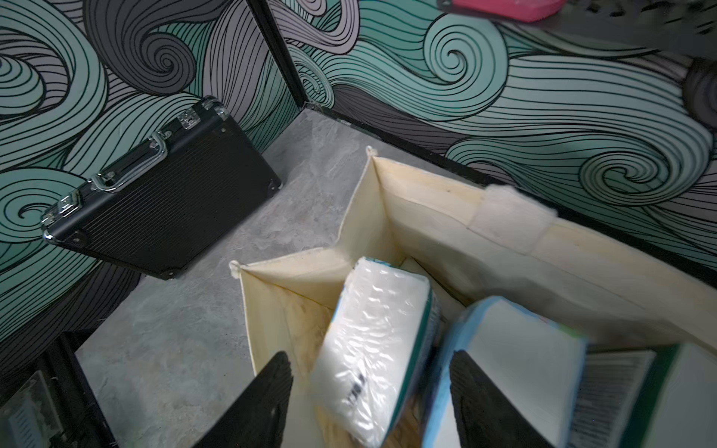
The surface at x=528, y=263 lies at roughly 16 cm from the camera.
Subtracting the depth of the surface at x=435, y=383 from that of the surface at x=131, y=406 gives 27 cm.
Going straight from the surface at x=435, y=383 to the surface at x=528, y=263 covers 9 cm.
The distance from the camera to the surface at x=379, y=239 comes out to 21 cm.
